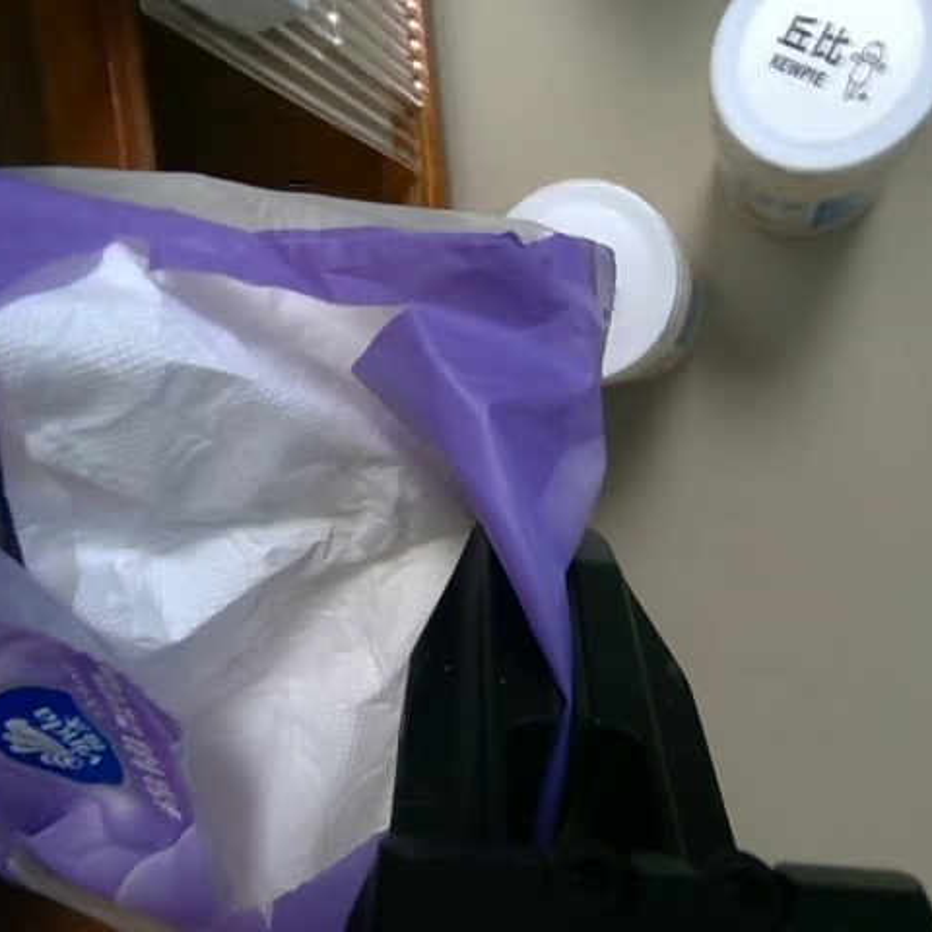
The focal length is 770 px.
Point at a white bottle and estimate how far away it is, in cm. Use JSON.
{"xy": [828, 86], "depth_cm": 16.8}
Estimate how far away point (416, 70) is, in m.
0.276
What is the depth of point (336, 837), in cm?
10.6
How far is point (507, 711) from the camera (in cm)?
6.8
